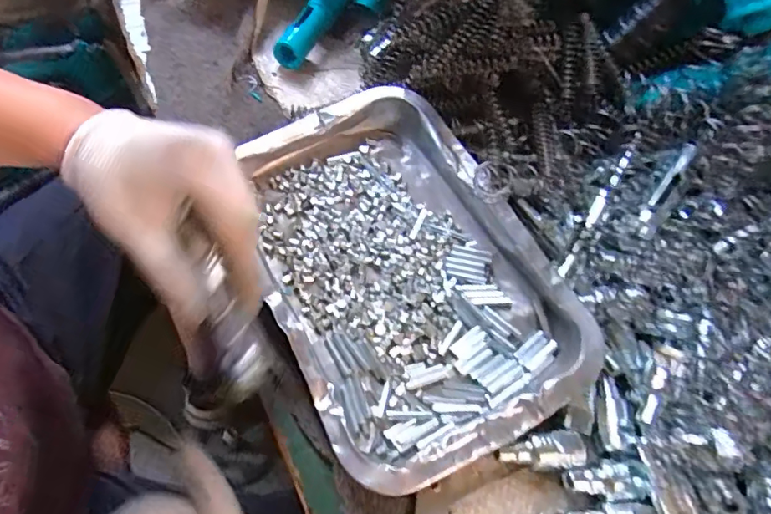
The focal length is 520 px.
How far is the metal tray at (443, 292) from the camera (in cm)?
36.1
